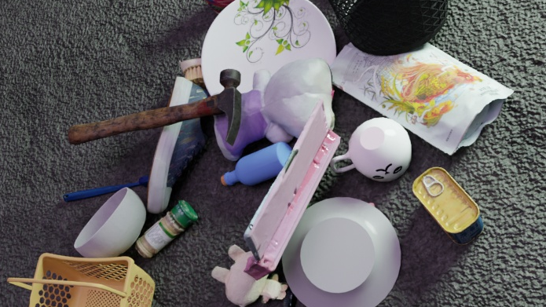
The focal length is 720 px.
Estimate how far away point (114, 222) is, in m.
1.153
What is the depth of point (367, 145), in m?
1.016
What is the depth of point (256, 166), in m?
1.117
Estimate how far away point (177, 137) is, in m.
1.168
